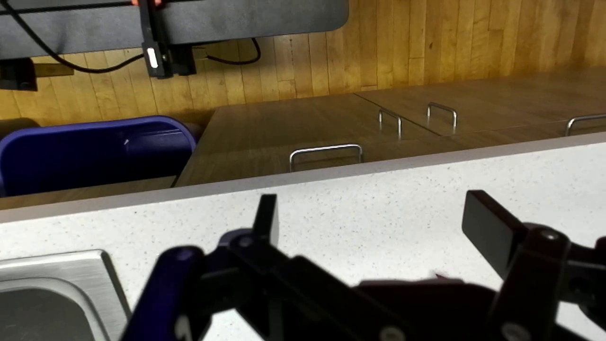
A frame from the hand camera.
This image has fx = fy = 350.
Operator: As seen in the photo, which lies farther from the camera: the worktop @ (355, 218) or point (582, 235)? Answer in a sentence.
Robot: Of the worktop @ (355, 218) and point (582, 235), the one with the larger depth is point (582, 235).
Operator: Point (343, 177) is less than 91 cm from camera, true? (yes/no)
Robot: yes
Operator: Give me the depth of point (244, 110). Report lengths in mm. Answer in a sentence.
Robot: Seen from the camera, point (244, 110) lies at a depth of 1025 mm.
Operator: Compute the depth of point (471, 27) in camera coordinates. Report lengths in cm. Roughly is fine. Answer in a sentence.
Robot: Point (471, 27) is at a depth of 124 cm.
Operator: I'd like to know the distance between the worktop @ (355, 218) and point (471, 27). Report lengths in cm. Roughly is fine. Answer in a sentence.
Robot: The worktop @ (355, 218) and point (471, 27) are 115 cm apart.
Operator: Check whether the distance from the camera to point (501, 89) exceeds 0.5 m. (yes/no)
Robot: yes
